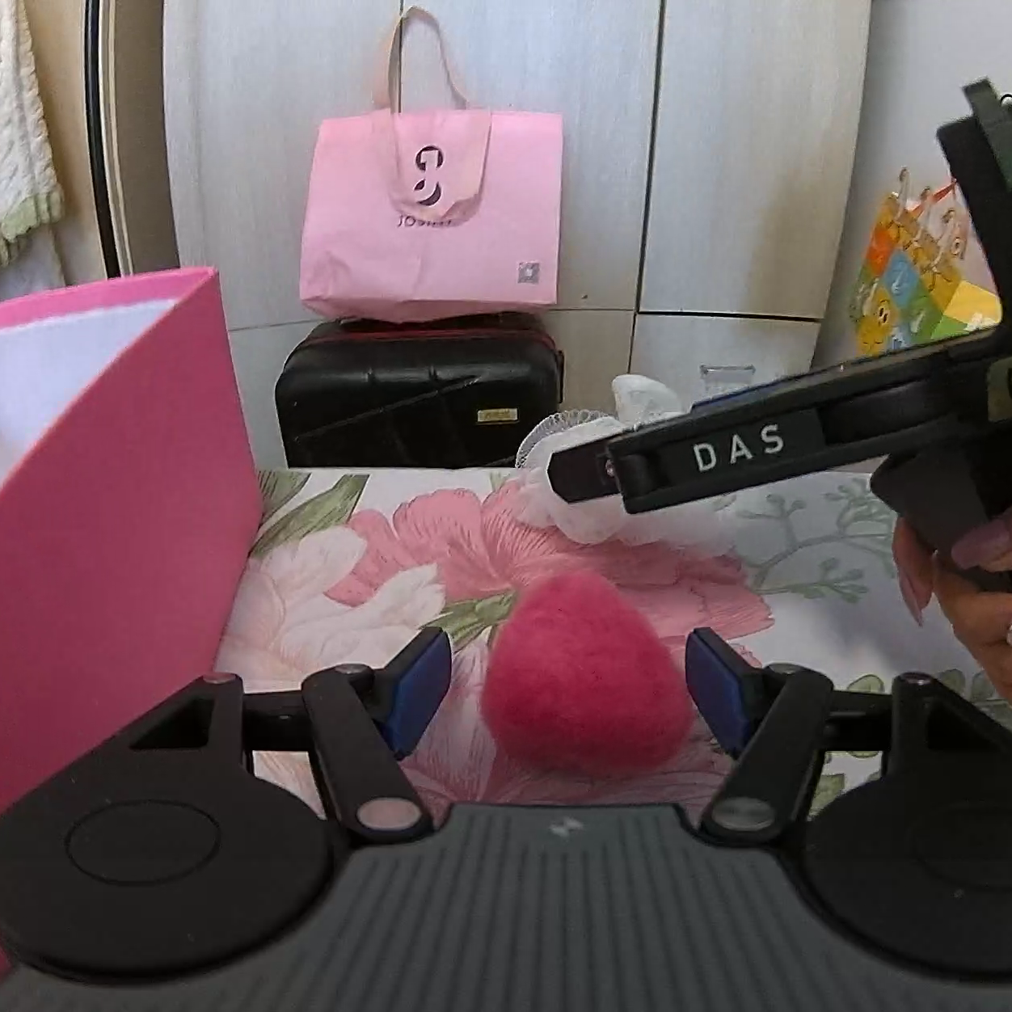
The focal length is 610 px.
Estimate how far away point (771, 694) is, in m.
0.10
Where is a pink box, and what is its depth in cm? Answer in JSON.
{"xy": [90, 406], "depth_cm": 10.7}
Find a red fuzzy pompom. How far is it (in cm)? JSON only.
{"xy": [584, 691], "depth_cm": 14.7}
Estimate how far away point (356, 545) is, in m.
0.23
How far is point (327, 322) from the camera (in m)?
0.77
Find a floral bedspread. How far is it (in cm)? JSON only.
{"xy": [355, 559], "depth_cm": 22.4}
